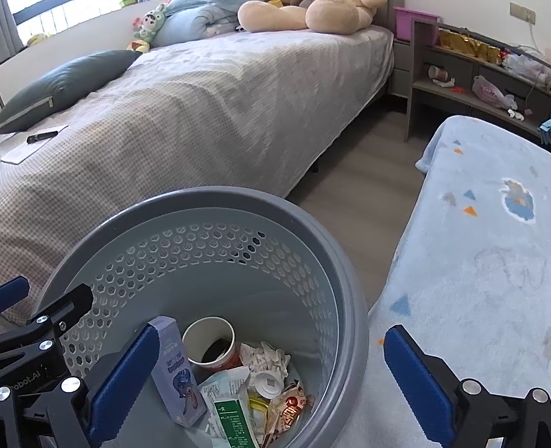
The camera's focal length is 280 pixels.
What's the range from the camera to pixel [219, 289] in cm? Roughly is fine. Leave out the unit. 32
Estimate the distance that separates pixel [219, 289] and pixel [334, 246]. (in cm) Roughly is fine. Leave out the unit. 18
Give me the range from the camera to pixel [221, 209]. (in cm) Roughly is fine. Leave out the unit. 26
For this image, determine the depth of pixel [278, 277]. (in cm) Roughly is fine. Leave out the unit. 27
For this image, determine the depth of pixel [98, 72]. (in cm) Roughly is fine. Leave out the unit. 58
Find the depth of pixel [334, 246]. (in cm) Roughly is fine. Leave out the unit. 19
